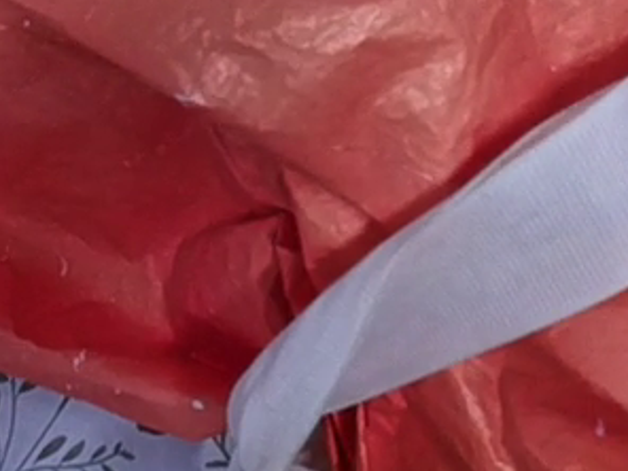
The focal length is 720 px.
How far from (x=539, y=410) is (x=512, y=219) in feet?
0.097

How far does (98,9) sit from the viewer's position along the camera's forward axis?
88mm

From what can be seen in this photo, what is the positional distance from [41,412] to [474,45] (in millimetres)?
138

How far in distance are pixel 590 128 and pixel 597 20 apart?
21mm

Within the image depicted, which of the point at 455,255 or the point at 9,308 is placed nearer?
the point at 455,255

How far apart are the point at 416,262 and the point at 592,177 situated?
0.084 feet

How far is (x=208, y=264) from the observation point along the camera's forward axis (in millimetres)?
140

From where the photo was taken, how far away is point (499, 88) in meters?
0.094

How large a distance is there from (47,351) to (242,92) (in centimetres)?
7.4

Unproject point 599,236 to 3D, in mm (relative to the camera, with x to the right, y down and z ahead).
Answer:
(37, 0, 89)

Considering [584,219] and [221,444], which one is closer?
[584,219]

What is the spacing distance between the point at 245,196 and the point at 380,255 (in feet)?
0.135

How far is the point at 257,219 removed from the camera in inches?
5.20

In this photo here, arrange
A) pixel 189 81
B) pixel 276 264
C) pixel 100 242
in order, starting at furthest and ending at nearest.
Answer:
pixel 100 242 → pixel 276 264 → pixel 189 81

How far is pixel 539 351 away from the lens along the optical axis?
0.098 meters

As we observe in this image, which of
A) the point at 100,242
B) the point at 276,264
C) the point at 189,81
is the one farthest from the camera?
the point at 100,242

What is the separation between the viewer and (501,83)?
94 mm

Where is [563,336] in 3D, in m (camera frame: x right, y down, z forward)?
(0.034, 0.014, 0.094)

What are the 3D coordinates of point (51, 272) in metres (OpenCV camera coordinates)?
(-0.058, 0.009, 0.154)

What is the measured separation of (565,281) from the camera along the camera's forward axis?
92 millimetres

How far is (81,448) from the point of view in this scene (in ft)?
0.540

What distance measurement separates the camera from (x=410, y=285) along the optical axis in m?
0.096
